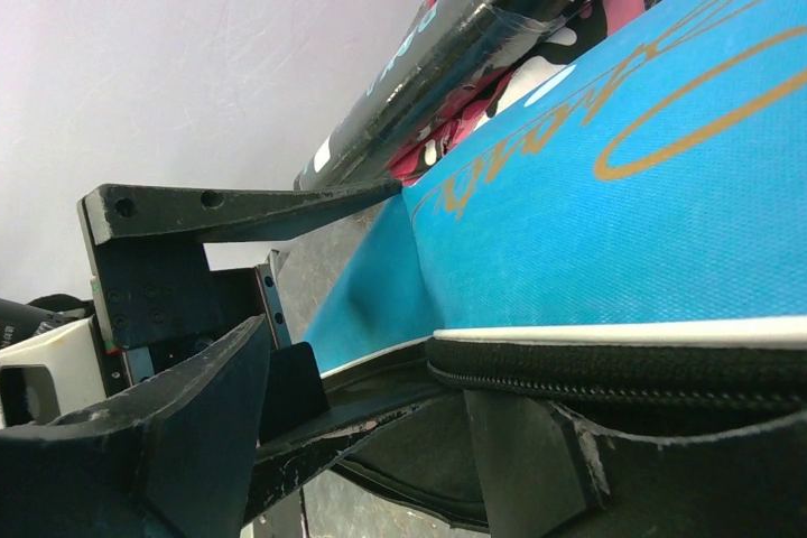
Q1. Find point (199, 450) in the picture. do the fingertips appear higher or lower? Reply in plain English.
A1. The fingertips are higher in the picture.

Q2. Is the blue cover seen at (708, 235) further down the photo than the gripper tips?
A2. No.

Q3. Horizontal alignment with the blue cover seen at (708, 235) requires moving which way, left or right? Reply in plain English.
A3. To bring the tool in line with the blue cover seen at (708, 235), nudge it right.

